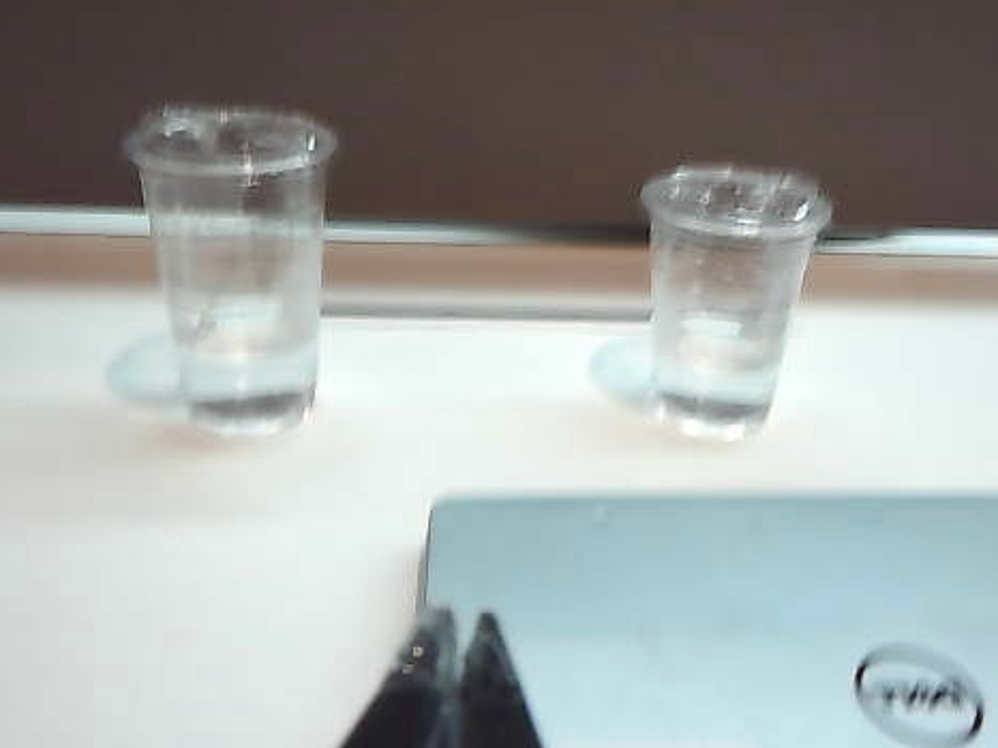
The along-axis distance from the fingertips to the laptop works out to 0.176 m.
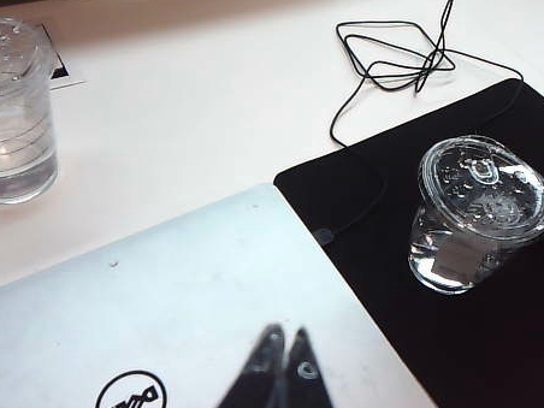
The along-axis distance from the fingertips to the cup at (x=0, y=60) works out to 0.283 m.
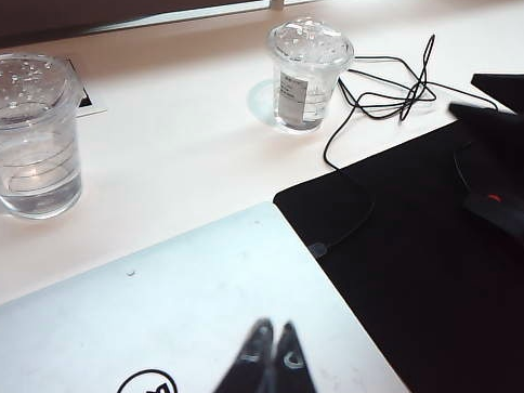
The along-axis distance from the fingertips to the cup at (x=25, y=95) works out to 0.281 m.
